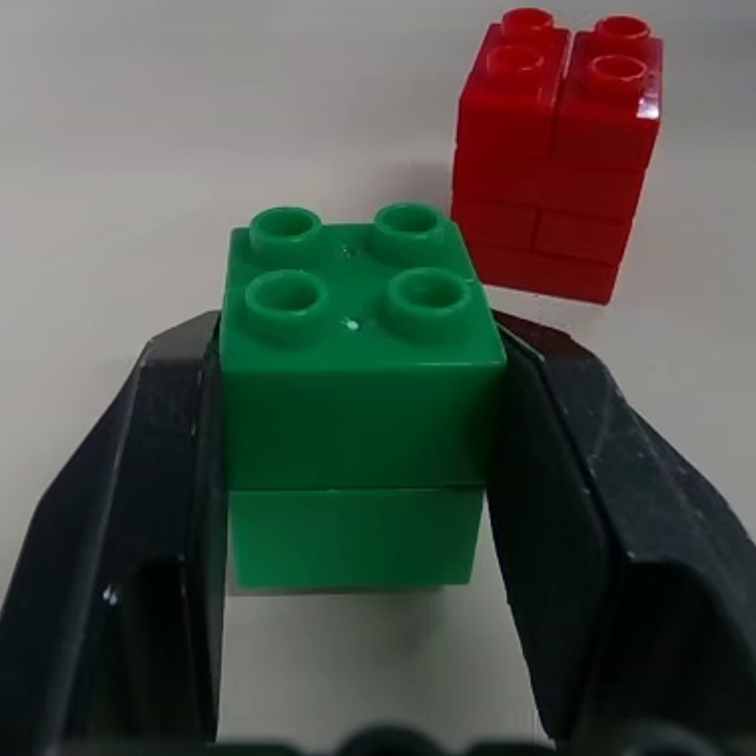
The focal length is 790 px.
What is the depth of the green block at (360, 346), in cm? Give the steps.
Actual size: about 2.9 cm
Edge pixels: (222, 349), (499, 344)
Size in pixels = sqrt((499 - 222)^2 + (349 - 344)^2) = 277 px
Distance = focal length * actual size / size in pixels = 790 * 2.9 / 277 = 8.3 cm
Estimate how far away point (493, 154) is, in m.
0.126
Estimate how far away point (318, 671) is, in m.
0.087
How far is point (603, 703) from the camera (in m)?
0.068
